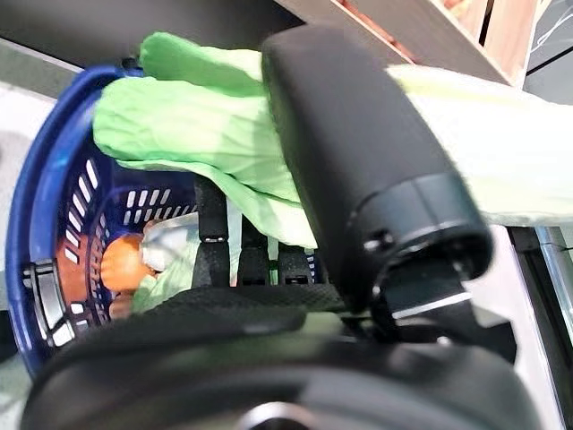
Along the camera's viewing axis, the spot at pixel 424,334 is 5.5cm out.
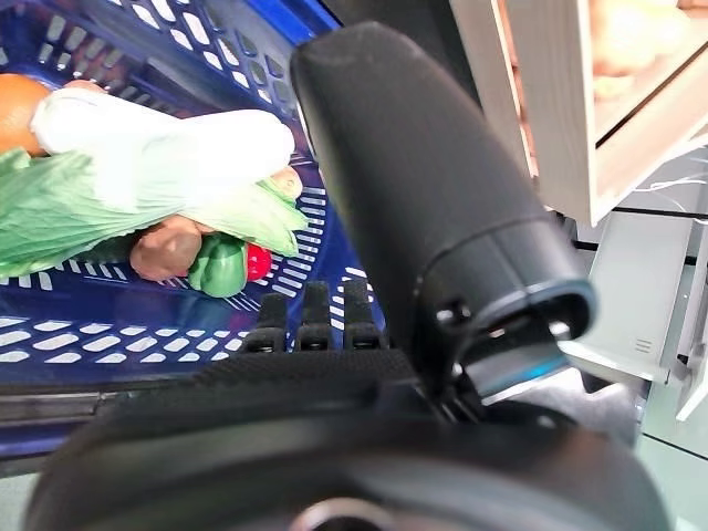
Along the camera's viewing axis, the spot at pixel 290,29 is 21.8cm out.
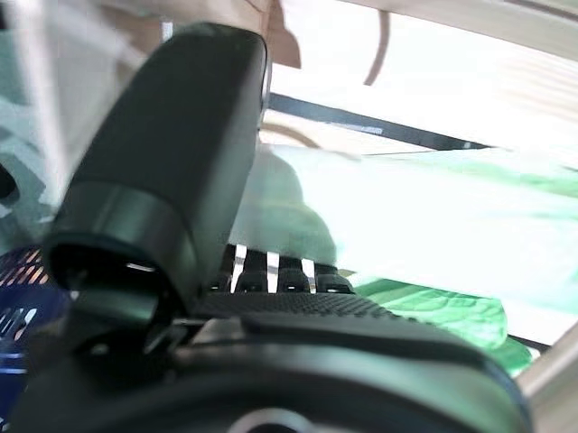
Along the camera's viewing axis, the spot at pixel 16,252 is 45.4cm out.
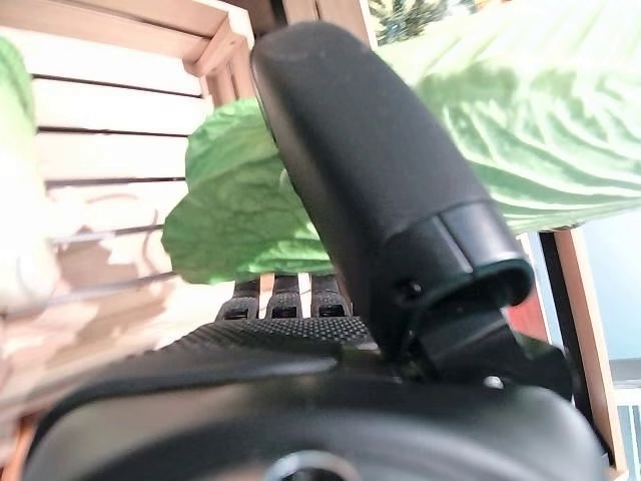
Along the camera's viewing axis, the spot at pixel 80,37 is 36.3cm out.
